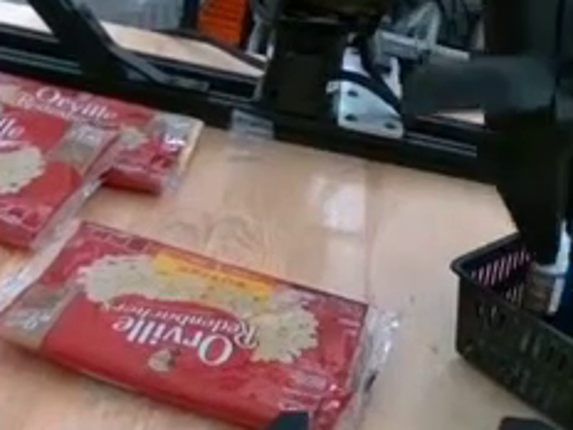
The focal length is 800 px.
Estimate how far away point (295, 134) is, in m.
0.59
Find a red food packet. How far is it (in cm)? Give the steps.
Position in the image: (223, 339)
Edges: (10, 277), (370, 384)
Size in the image = sqrt((370 - 10)^2 + (384 - 277)^2) = 376 px
Actual size ≈ 18.1 cm
Distance from the camera = focal length * actual size / size in the image = 800 * 18.1 / 376 = 38.5 cm
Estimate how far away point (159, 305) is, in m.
0.37
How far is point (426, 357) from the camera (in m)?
0.41
